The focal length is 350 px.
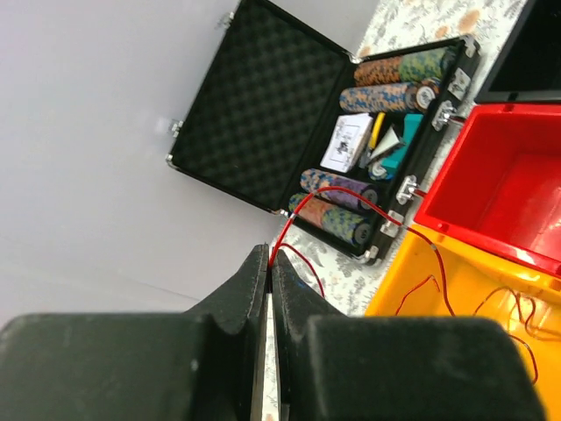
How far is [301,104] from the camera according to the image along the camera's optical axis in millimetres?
578

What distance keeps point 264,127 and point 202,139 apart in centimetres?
10.4

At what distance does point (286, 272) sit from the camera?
0.358ft

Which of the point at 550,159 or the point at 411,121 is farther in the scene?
the point at 411,121

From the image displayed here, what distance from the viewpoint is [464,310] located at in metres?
0.325

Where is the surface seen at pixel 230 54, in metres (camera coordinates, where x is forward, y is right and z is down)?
(0.534, -0.067, -0.248)

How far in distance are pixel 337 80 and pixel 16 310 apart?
621 millimetres

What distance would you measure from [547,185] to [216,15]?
1.681 ft

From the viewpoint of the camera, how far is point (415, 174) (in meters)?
0.407

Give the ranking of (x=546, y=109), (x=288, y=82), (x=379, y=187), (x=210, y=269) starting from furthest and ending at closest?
(x=210, y=269) → (x=288, y=82) → (x=379, y=187) → (x=546, y=109)

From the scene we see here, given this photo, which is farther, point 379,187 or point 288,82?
point 288,82

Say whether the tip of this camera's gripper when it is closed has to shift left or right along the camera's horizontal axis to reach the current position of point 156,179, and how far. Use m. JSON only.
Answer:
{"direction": "left", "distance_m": 0.190}

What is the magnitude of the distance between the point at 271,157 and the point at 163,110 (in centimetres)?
18.8

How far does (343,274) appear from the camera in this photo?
0.475m

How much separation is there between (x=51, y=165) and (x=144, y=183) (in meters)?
0.131

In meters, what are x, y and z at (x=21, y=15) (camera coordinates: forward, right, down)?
(0.448, -0.332, -0.261)

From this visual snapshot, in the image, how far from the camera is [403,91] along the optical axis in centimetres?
43.8

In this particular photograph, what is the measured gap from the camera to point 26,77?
1.519ft

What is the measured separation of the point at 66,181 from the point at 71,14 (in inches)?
9.13

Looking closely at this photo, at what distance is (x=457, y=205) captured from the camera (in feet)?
1.053

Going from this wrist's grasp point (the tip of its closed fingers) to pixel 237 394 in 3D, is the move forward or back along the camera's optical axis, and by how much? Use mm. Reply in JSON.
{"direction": "back", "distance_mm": 95}

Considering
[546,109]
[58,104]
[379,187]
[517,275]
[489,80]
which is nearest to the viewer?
[517,275]

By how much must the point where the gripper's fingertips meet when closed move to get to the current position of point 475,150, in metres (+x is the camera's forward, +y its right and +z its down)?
(0.162, 0.186, -0.076)

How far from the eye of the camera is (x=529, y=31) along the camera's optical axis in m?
0.299

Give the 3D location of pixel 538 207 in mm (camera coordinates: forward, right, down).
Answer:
(306, 239, -6)

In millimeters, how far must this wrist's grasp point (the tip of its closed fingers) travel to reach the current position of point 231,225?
488

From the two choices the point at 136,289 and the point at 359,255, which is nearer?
the point at 359,255
